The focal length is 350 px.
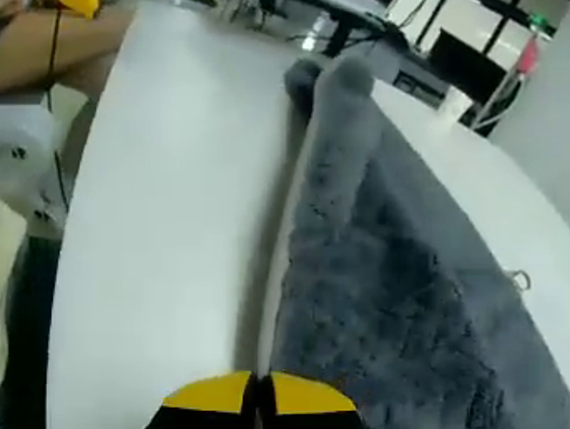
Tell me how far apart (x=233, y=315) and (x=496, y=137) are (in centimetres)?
290.7

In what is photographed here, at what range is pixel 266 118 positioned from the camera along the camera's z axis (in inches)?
13.05

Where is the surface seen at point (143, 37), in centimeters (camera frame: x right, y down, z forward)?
(-16.5, -21.5, 36.2)

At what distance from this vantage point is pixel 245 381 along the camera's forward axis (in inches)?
3.89

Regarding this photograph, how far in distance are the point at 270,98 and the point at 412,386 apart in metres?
0.317

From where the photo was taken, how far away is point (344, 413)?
0.081 m

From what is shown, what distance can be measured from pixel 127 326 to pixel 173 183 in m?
0.098

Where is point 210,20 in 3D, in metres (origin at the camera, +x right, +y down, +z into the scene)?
(-0.128, -0.353, 0.561)

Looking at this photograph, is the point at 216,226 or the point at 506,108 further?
the point at 506,108

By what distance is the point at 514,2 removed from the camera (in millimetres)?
2692

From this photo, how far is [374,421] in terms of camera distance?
0.133 metres

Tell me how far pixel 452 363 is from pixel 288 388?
0.122 m

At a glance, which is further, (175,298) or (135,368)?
(175,298)

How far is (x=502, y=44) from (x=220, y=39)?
3751 mm

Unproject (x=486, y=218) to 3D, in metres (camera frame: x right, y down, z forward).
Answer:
(0.297, 0.007, 0.458)

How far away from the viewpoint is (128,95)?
0.820ft

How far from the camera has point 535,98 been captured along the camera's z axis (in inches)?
82.72

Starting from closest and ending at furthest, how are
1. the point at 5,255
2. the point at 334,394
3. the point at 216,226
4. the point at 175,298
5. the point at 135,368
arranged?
the point at 334,394 < the point at 135,368 < the point at 175,298 < the point at 216,226 < the point at 5,255

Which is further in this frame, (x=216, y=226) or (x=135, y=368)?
(x=216, y=226)

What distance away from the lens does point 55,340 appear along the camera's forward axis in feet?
0.347

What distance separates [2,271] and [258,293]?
0.217 meters

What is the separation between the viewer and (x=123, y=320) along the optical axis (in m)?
0.127

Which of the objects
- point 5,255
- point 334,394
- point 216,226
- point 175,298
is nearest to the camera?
point 334,394
